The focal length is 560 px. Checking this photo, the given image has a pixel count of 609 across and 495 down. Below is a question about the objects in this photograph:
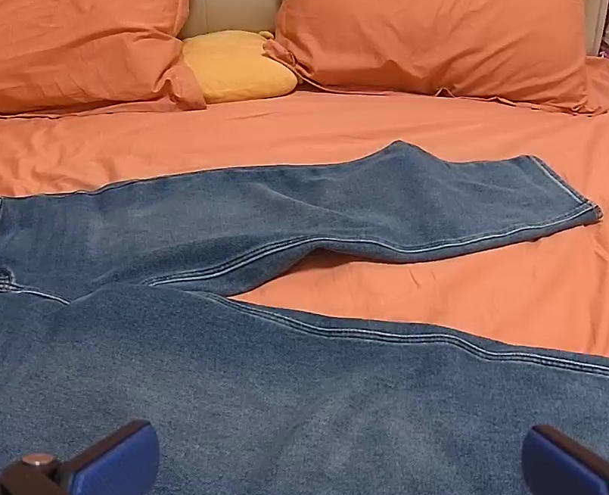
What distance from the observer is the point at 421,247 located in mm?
593

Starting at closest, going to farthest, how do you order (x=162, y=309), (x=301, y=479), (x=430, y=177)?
(x=301, y=479), (x=162, y=309), (x=430, y=177)

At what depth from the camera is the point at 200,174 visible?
724 millimetres

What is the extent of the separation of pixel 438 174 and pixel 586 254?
0.695ft

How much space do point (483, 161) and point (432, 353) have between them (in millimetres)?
392

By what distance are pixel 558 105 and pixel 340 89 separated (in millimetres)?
415

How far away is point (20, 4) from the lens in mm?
886

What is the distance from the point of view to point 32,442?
0.38m

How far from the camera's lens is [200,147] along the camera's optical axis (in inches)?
31.70

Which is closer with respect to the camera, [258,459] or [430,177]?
[258,459]

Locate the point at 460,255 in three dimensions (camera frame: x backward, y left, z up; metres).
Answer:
(-0.593, -0.170, -0.007)

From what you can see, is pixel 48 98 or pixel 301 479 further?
pixel 48 98

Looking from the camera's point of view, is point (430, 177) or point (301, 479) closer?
point (301, 479)

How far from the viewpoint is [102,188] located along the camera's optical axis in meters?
0.71

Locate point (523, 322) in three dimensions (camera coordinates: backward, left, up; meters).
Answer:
(-0.505, -0.210, -0.071)

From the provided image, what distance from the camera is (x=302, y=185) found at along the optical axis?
69.2 cm

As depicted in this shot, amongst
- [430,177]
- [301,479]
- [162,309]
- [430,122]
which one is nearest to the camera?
[301,479]

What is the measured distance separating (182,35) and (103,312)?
788 mm

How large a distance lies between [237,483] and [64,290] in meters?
0.29

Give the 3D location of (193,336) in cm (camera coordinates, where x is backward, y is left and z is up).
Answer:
(-47.6, 9.8, -7.6)

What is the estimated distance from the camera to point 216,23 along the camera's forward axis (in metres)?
1.09

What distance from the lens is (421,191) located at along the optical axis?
658 millimetres

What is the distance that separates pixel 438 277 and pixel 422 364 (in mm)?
133
